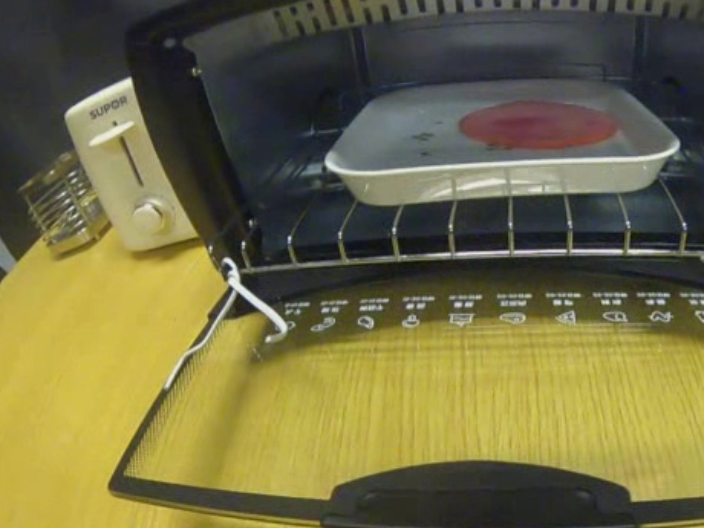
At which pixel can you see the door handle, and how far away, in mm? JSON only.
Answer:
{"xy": [478, 508], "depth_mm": 107}

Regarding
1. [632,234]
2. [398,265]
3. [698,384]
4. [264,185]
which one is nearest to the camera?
[698,384]

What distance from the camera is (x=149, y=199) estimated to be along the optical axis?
352 millimetres

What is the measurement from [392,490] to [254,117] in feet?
0.705

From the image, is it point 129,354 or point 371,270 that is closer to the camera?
point 371,270

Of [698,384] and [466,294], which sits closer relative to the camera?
[698,384]

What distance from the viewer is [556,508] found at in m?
0.100

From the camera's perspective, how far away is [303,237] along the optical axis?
0.809 feet

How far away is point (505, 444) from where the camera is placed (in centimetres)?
16.3

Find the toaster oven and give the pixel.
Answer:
[516,118]

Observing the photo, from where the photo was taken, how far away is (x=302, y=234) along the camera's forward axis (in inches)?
9.82

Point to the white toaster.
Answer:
[126,164]

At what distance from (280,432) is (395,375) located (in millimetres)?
57

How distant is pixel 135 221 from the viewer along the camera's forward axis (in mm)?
363

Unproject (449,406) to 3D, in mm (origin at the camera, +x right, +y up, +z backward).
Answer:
(37, -64, -186)

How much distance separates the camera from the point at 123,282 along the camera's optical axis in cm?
37.9

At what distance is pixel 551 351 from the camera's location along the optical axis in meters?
0.193

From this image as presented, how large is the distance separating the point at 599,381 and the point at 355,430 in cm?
10.1

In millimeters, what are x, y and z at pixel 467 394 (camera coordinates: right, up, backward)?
(45, -59, -188)

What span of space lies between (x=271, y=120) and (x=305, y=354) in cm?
14.7
